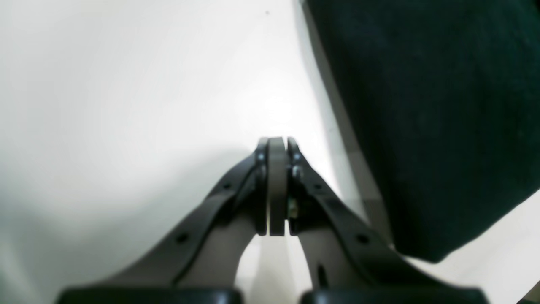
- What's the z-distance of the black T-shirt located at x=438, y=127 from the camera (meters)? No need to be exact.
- 0.16 m
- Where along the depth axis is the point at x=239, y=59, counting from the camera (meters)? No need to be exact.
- 0.15 m
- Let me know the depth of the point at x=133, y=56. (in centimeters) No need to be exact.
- 14 cm
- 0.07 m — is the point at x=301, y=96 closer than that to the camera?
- No
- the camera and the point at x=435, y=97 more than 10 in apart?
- No
